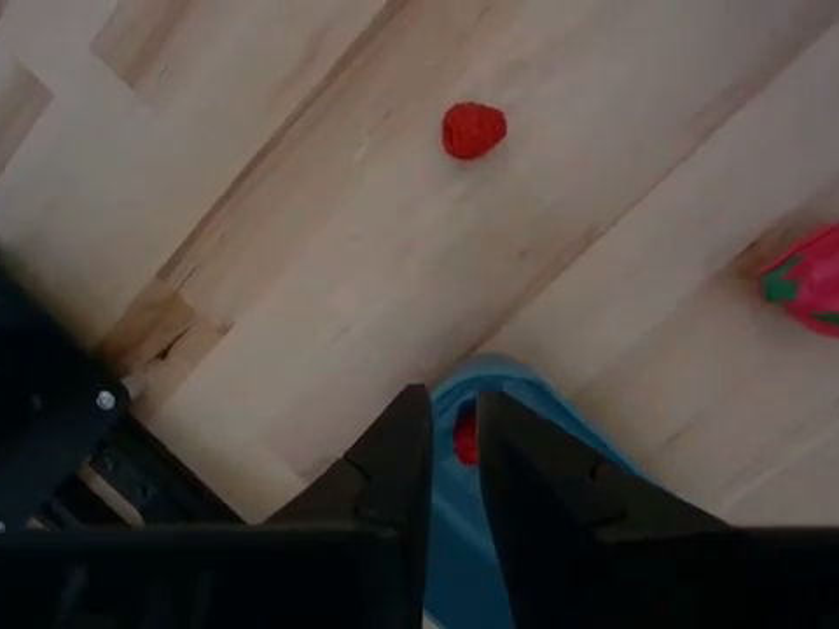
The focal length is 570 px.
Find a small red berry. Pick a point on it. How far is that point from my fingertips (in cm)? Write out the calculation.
Where the fingertips would meet: at (453, 419), depth ~ 11.0 cm
Small red berry: at (476, 128), depth ~ 23.2 cm
Forward = object depth - fingertip depth = 23.2 - 11.0 = 12.2 cm
Right of the fingertips ~ 2.1 cm
Down from the fingertips ~ -9.8 cm
Total distance = sqrt(forward**2 + right**2 + down**2) = sqrt(12.2**2 + 2.1**2 + (-9.8)**2) = 15.8 cm
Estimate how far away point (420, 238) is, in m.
0.26
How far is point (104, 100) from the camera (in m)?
0.27
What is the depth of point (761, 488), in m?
0.26
